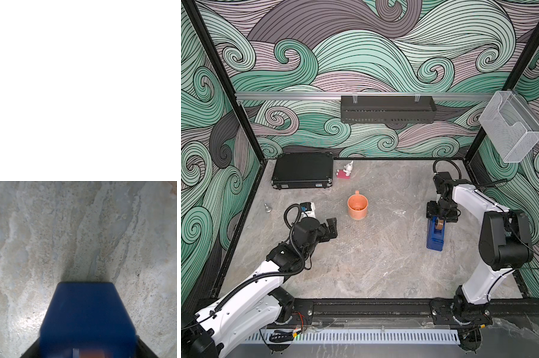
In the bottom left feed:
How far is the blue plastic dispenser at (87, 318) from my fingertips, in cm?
The distance from the fingertips to the blue plastic dispenser at (87, 318) is 2.9 centimetres.
